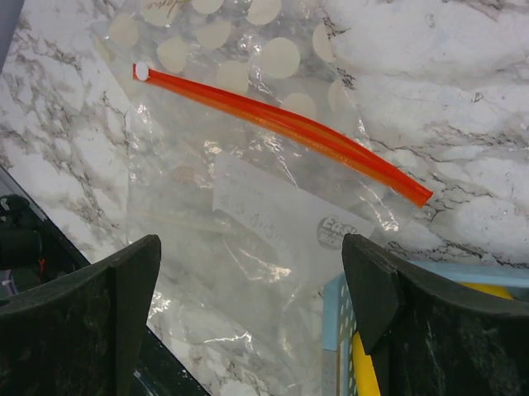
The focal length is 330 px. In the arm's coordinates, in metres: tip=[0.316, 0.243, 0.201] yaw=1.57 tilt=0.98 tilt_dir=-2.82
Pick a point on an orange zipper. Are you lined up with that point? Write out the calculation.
Orange zipper: at (280, 124)
Where the gripper would land if lowered vertically: (337, 222)
Error right in the picture ≈ -0.015 m
Error up in the picture ≈ 0.072 m
Picture right, in the arm's axes = (cos(yaw), sin(yaw)) = (cos(1.57), sin(1.57)) = (0.001, 1.000)
Picture up, in the arm's axes = (-sin(yaw), cos(yaw)) = (-1.000, 0.001)
Move = error right × picture right + error up × picture up = -0.015 × (0.001, 1.000) + 0.072 × (-1.000, 0.001) = (-0.072, -0.015) m
Target = tip + move = (0.316, 0.243) + (-0.072, -0.015) = (0.244, 0.228) m
Length of the move = √((-0.072)² + (-0.015)²) = 0.074 m
Lined up (within 0.02 m)? 0.074 ≥ 0.02, so no
